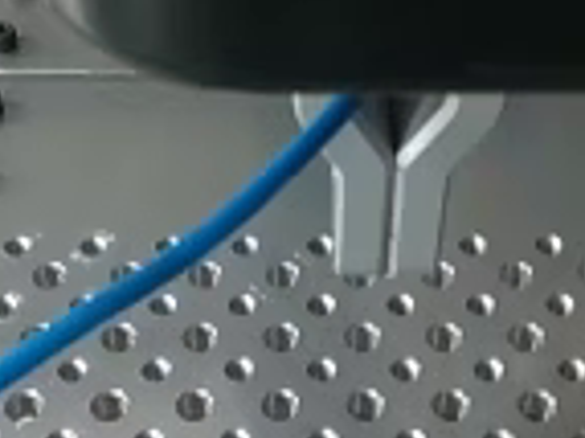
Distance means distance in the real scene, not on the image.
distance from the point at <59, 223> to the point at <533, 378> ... 13.0 cm.
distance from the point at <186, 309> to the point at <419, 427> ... 6.6 cm.
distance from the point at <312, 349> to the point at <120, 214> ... 6.8 cm.
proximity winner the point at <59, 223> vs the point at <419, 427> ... The point at <419, 427>.
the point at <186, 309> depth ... 31.1 cm.
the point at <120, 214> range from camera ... 33.4 cm.
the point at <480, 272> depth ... 31.9 cm.
